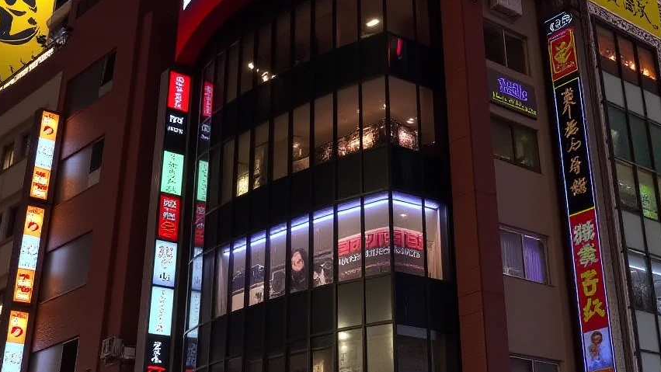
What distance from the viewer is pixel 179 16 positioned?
122ft

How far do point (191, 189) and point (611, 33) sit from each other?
15365 millimetres

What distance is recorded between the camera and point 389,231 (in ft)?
86.2

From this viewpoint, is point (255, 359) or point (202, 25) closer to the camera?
point (255, 359)

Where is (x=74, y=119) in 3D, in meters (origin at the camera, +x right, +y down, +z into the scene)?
(-9.86, -2.60, 40.25)

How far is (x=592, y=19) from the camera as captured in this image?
32167 mm

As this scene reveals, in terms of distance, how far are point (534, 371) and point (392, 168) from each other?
682 cm

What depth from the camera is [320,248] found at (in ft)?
90.9

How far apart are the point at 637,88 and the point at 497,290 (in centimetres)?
1092

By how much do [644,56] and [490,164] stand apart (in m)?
9.96

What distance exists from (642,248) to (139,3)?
2076cm

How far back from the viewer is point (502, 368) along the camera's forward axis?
25.0 metres

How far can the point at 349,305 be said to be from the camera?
2626 cm

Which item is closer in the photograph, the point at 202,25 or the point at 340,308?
the point at 340,308

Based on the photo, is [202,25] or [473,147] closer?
[473,147]

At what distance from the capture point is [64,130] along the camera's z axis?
4077 centimetres

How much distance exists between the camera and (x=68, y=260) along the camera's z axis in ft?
122

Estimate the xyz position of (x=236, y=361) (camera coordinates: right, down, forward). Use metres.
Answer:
(-2.61, 5.01, 28.58)

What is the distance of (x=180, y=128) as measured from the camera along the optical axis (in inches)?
1361

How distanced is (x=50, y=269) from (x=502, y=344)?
19723 millimetres

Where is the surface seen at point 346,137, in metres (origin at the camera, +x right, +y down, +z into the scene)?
(0.51, -1.42, 28.54)
